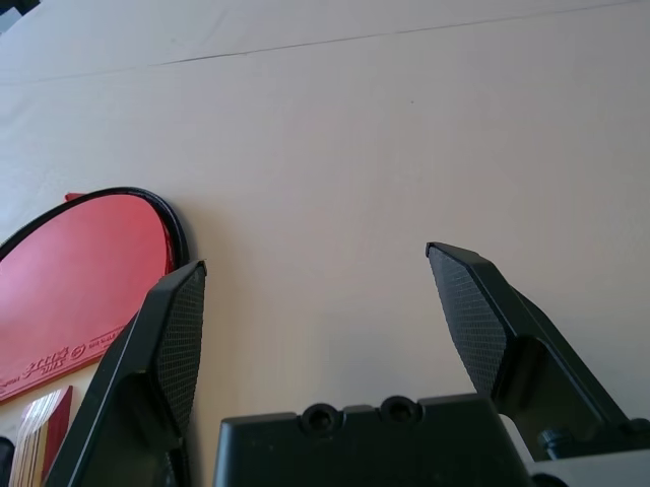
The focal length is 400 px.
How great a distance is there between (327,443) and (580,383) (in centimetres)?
4.7

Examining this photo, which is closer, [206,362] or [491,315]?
[491,315]

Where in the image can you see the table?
[335, 153]

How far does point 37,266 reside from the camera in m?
0.258

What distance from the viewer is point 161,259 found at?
0.232 meters

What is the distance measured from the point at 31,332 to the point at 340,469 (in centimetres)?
24.4

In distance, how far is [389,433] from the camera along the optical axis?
61 millimetres

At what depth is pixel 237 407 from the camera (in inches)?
7.31

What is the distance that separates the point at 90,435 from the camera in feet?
0.222

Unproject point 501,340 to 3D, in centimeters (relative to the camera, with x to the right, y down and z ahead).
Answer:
(3.9, 2.1, 8.6)

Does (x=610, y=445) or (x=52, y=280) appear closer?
(x=610, y=445)

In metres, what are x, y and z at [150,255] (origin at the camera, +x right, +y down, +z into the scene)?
(-0.099, 0.007, 0.236)

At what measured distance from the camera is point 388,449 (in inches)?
2.30

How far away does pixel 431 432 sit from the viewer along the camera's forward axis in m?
0.061

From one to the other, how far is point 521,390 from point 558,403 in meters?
0.012

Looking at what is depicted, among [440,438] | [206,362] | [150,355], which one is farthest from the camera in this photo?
[206,362]

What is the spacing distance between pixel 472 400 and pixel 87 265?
0.247m

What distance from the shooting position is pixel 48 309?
0.772 ft
